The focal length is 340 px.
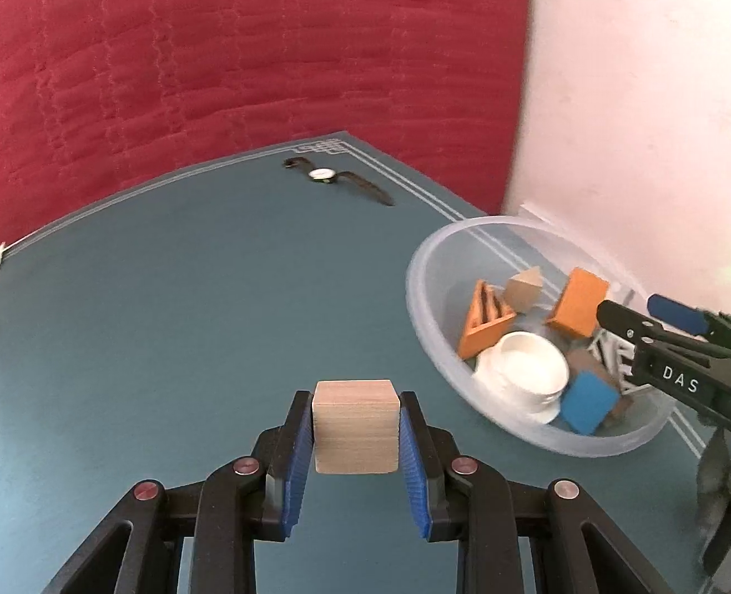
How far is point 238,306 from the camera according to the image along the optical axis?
250mm

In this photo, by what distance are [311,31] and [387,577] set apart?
2.106 ft

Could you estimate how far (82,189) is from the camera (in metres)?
0.39

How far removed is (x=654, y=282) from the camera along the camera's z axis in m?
0.56

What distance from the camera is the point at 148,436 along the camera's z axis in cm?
16.7

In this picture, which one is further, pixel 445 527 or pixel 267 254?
pixel 267 254

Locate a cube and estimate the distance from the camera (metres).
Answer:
[356, 426], 0.112 metres

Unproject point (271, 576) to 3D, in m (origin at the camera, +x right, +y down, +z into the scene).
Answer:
(-0.044, 0.132, 0.118)

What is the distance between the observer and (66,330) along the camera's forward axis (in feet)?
0.72

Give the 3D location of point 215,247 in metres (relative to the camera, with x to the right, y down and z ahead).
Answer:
(-0.144, -0.048, 0.306)

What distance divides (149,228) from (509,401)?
15.46 inches

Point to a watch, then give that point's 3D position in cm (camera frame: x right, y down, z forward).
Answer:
[327, 176], at (-4.7, -14.9, 40.3)

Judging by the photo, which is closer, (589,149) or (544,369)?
(544,369)

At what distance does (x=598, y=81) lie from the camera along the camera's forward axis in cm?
51.7

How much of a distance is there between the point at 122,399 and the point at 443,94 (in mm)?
717

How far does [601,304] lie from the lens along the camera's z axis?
7.10 inches

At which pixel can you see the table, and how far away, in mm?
[135,322], 233 mm

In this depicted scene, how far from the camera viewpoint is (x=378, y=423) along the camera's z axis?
11.2 cm

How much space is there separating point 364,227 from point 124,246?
26.7cm

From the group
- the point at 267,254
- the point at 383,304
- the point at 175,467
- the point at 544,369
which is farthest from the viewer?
the point at 267,254
